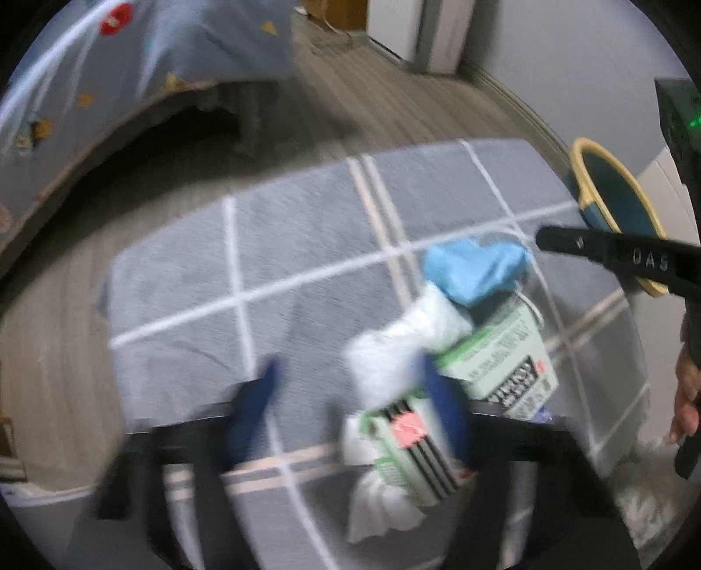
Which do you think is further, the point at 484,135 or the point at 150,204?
the point at 484,135

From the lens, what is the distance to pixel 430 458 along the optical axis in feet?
0.394

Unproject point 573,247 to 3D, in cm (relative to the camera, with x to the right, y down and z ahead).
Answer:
(13.5, -2.6, 12.1)

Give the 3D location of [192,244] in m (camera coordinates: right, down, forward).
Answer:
(-0.133, -0.038, 0.196)

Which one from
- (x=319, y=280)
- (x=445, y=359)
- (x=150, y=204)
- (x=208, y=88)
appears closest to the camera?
(x=445, y=359)

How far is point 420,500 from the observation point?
113 mm

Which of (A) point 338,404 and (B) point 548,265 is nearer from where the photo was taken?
(A) point 338,404

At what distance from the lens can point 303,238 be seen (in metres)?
0.201

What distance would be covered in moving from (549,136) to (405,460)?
3.034 ft

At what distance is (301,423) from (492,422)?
0.413 feet

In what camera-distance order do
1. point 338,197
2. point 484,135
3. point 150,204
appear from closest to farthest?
point 338,197 < point 150,204 < point 484,135

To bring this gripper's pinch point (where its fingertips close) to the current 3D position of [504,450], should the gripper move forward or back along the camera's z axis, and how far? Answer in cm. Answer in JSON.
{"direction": "back", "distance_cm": 7.2}

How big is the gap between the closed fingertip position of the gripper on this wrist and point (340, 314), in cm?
5.7

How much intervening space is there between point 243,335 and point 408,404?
118 millimetres

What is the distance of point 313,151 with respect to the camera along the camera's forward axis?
1.773 ft

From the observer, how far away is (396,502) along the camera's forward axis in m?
0.137

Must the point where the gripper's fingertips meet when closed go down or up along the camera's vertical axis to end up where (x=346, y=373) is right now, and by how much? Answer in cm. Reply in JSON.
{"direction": "down", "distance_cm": 2.0}

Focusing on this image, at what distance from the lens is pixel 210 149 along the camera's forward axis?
0.547 m

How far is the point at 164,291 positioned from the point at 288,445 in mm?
152

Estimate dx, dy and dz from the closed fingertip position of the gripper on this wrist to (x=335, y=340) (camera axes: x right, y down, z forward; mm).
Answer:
(-10, -1, 47)

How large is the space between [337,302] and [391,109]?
2.204 ft

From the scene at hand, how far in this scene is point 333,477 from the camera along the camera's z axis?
0.476ft

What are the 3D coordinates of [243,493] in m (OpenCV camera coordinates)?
(-0.074, 0.141, 0.135)

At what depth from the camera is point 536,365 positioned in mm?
145

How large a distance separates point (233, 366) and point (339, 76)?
0.917 metres

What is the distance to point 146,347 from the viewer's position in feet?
0.541

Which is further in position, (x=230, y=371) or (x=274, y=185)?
(x=274, y=185)
